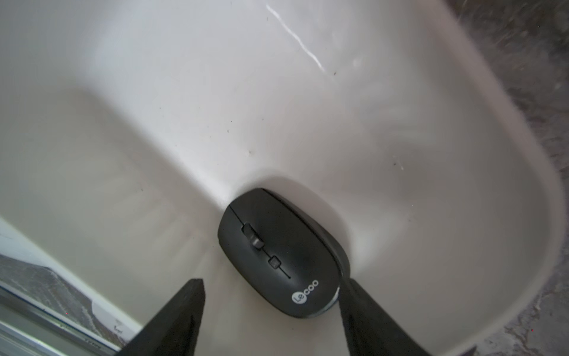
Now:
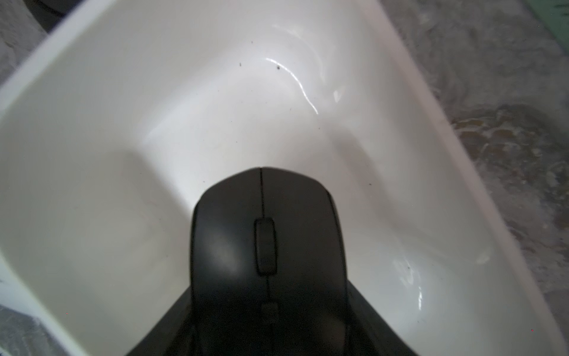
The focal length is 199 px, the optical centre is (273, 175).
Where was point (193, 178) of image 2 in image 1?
[143, 114]
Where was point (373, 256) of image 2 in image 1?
[344, 161]
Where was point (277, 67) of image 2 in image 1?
out of view
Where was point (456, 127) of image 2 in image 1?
out of view
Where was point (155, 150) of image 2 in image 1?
[100, 93]
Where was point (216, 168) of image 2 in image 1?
[161, 99]
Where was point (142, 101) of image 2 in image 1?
[72, 43]
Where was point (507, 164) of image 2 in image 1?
[495, 13]
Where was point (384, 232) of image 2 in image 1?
[352, 132]
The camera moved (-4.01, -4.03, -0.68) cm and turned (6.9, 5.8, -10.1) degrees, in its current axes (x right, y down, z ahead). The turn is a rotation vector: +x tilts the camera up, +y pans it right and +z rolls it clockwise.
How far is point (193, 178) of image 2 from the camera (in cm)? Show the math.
Match in image 1: (143, 114)
Lens distortion: small
Without the rotation = (143, 114) rotated by (-6.9, -5.8, 10.1) degrees = (129, 112)
Parallax in y = 112 - 178 = -66 px
Pixels from centre = 112 - 175 = -63 px
Depth = (focal length · move down - pixels from centre · move ahead) / parallax = (199 · (-4.03) - (-63) · (-0.68)) / (-66) = (-801.97 - 42.84) / (-66) = -844.81 / (-66) = 12.8 cm
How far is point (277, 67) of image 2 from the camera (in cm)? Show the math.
Match in image 1: out of view, so can't triangulate
Estimated depth ≈ 12.6 cm
